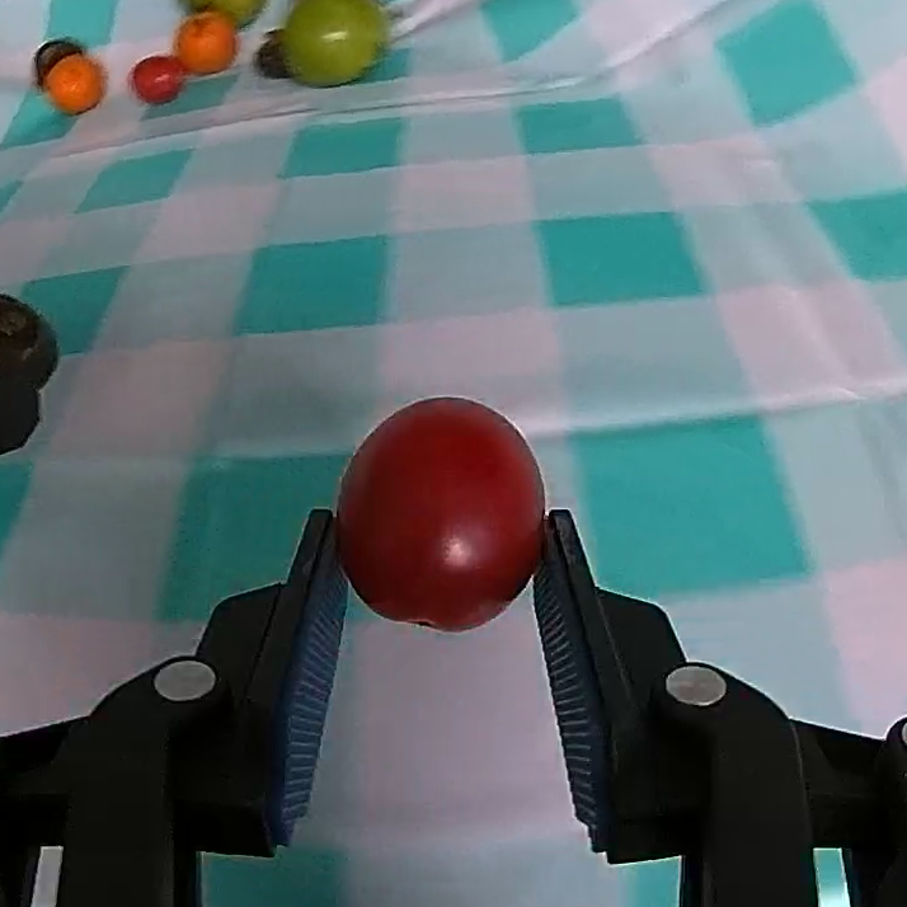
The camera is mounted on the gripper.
I'm about to grab the red fruit at (x=437, y=501). How wide is it?
Options: 0.016 m | 0.009 m | 0.031 m
0.031 m

checking depth order, the plaid cloth or the red cherry tomato at (x=155, y=76) nearer the camera?
Options: the plaid cloth | the red cherry tomato
the plaid cloth

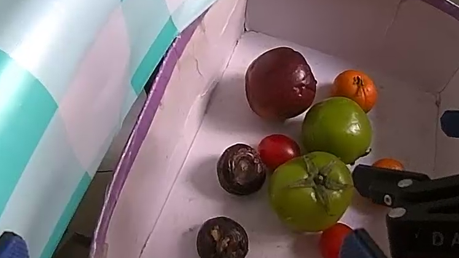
I'm about to grab the small dark fruit at (x=239, y=166). How wide is it?
Options: 0.039 m | 0.074 m | 0.140 m
0.039 m

checking depth order, the green fruit at (x=311, y=189) or the small dark fruit at (x=239, y=166) nearer the camera?
Options: the small dark fruit | the green fruit
the green fruit

